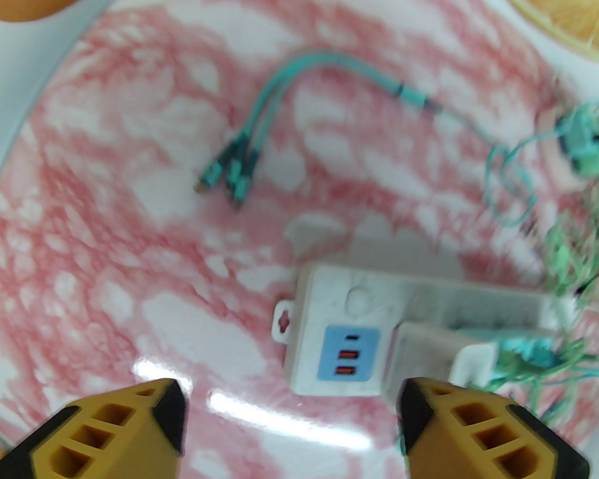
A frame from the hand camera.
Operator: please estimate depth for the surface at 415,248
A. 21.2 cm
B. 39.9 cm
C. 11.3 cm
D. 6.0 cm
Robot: A. 21.2 cm
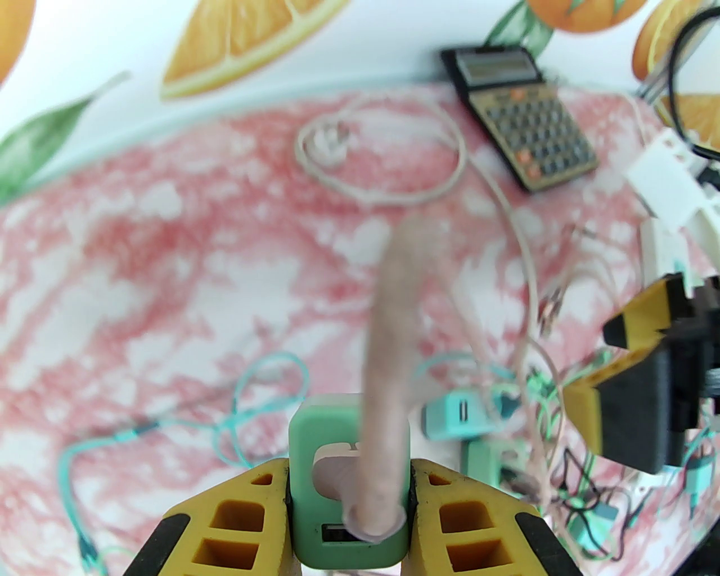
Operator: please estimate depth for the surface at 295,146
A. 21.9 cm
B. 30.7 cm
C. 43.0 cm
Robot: B. 30.7 cm
